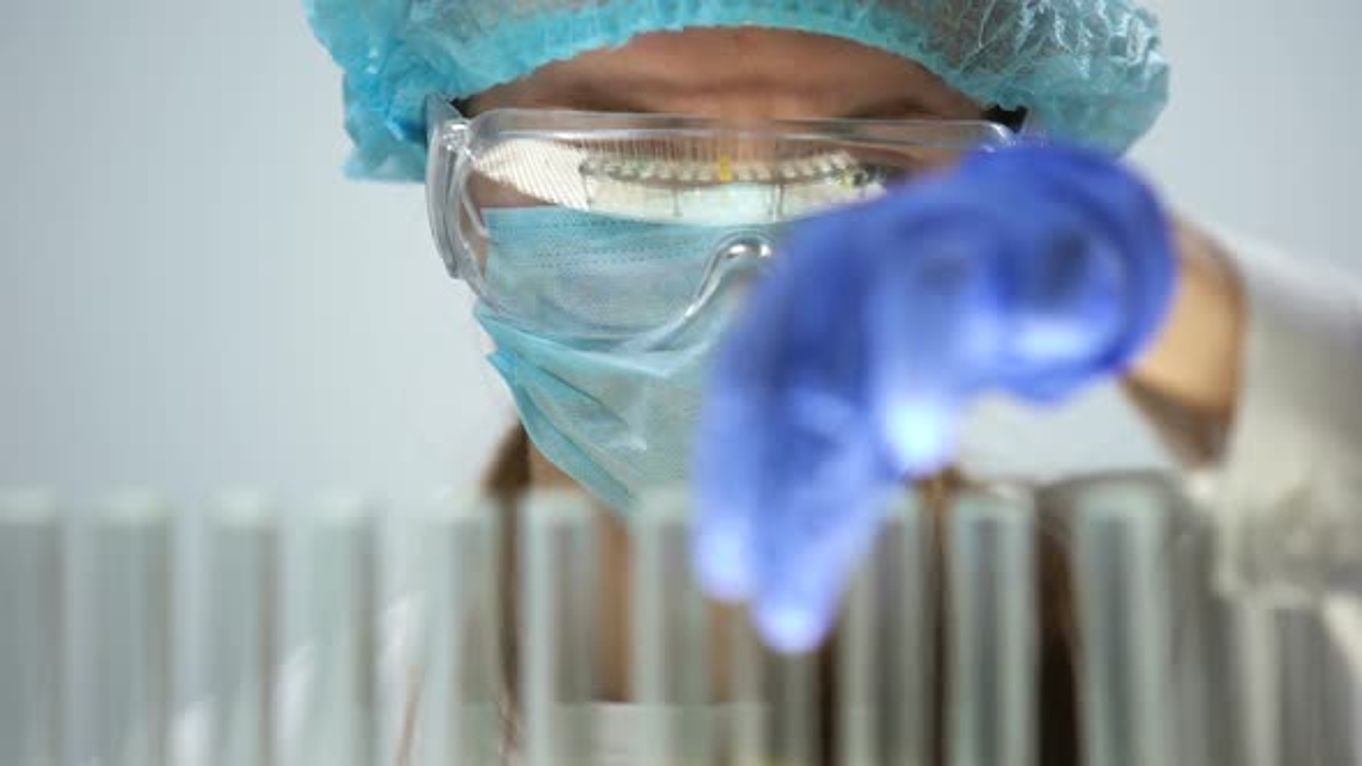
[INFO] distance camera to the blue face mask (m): 0.70
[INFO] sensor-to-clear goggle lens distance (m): 0.69
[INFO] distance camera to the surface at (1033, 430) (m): 0.75
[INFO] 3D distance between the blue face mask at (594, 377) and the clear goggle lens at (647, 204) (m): 0.05
